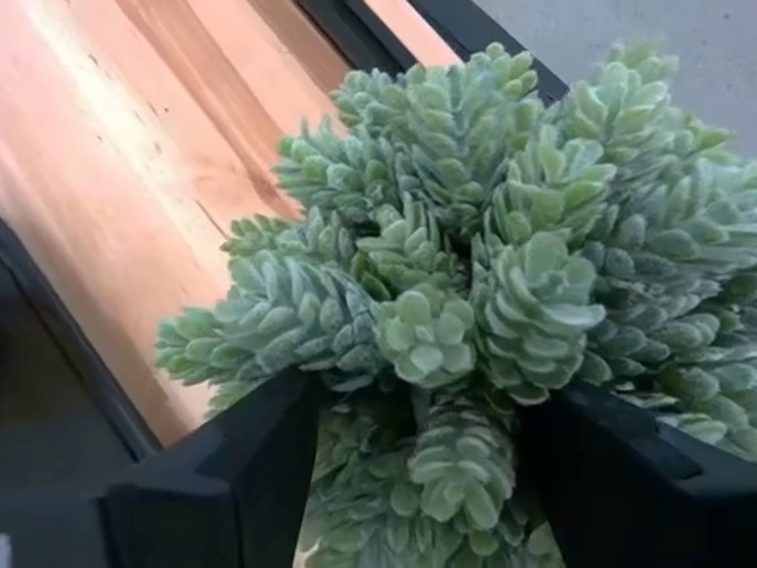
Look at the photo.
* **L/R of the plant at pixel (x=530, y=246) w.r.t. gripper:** right
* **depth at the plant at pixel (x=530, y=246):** 8.3 cm
